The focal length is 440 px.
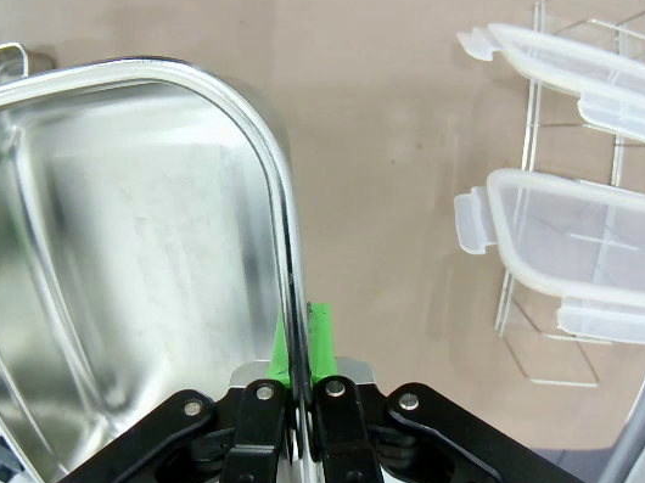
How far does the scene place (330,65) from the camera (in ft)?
1.19

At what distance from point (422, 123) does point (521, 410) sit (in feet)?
1.01

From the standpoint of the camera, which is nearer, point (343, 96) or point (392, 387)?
point (343, 96)

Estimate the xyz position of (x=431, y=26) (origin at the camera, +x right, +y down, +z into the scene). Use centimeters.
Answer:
(9.5, -18.3, 34.0)

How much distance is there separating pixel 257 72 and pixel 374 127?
0.12 meters

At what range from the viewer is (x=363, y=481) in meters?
0.08

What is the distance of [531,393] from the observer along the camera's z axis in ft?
1.34

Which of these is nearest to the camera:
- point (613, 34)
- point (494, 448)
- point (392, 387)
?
point (494, 448)

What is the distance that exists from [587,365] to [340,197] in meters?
0.31

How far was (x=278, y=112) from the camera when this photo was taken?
0.38 m

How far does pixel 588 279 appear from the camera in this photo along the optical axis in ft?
0.76

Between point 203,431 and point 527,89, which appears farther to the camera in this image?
point 527,89

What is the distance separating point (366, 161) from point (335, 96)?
0.06m

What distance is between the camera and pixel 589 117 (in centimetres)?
19.2

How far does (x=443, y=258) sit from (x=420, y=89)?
15.0 cm

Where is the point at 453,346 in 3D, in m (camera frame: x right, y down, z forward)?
(0.127, 0.101, 0.408)

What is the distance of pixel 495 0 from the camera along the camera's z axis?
1.064ft

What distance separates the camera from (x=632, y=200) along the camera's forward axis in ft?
1.06

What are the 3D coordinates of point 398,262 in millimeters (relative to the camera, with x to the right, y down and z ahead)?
(69, 19, 396)

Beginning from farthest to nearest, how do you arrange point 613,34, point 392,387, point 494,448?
point 392,387 > point 613,34 > point 494,448

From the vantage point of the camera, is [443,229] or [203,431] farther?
[443,229]

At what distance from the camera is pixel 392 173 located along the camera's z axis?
1.239 feet

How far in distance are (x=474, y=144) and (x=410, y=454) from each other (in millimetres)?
313
